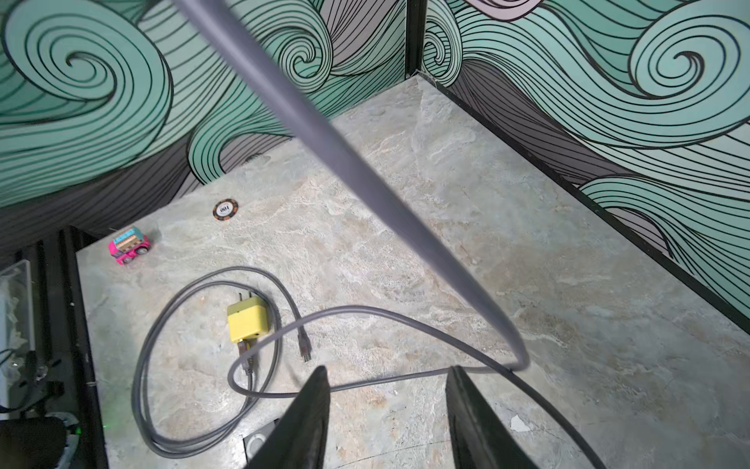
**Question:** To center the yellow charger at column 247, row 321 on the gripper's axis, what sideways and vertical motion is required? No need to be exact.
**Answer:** 7 in to the left and 6 in down

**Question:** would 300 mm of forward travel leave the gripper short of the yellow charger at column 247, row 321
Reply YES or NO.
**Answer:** NO

